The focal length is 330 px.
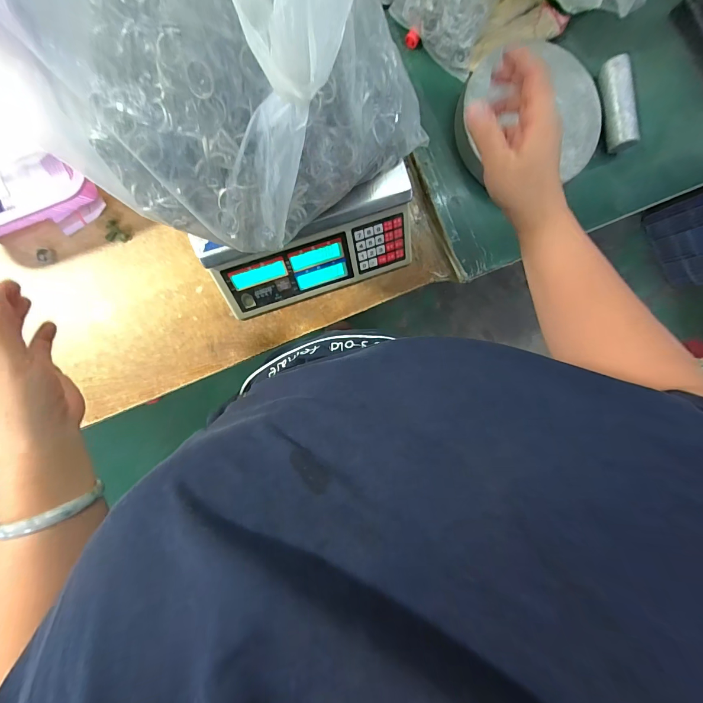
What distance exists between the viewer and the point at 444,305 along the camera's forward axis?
1275 mm

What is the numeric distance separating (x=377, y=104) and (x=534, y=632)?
0.380 meters

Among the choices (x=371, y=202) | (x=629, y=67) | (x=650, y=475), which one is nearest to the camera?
(x=650, y=475)

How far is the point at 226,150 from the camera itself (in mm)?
252

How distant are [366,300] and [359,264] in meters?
0.060

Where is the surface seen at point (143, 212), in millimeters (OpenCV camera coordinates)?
(-170, -113, 268)

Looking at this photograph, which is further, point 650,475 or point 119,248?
point 119,248

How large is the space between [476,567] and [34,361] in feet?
0.983

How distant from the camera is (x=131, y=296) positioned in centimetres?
48.3

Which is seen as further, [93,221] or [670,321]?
[670,321]

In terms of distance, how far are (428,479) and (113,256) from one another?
546 mm

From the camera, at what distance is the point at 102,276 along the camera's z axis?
478mm

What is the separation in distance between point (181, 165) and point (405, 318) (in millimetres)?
996

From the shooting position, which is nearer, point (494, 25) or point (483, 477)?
point (483, 477)

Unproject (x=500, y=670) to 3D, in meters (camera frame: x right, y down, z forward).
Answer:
(0.043, 0.091, 0.094)

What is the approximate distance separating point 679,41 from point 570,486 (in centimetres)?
75.3

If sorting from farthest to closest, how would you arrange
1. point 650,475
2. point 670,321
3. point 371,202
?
point 670,321
point 371,202
point 650,475

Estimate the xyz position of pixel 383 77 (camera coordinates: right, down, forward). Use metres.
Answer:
(0.030, -0.255, 0.306)

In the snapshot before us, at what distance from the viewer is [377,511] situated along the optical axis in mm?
127

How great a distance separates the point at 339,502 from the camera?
0.428 feet

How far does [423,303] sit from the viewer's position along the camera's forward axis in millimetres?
1199

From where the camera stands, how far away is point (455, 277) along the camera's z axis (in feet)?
1.688

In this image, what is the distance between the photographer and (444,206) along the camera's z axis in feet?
1.644
